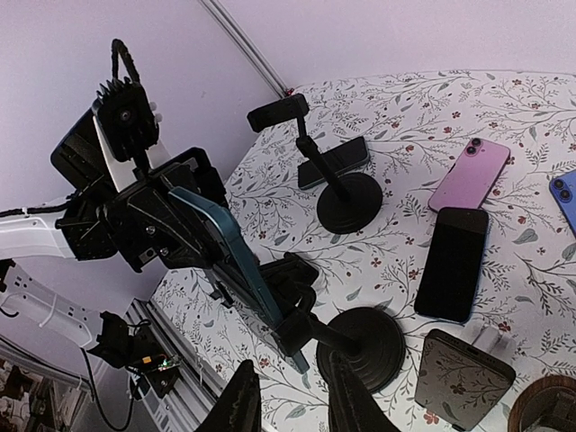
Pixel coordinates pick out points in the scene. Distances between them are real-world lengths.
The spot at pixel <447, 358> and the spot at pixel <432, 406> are 10.8 cm apart.
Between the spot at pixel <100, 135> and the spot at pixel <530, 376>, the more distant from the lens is the spot at pixel <530, 376>.
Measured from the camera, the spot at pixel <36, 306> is 34.3 cm away.
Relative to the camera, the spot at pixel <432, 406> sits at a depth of 23.2 cm.
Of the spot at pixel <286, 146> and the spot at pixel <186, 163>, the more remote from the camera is the spot at pixel <286, 146>.
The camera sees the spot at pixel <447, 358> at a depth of 17.4 cm.
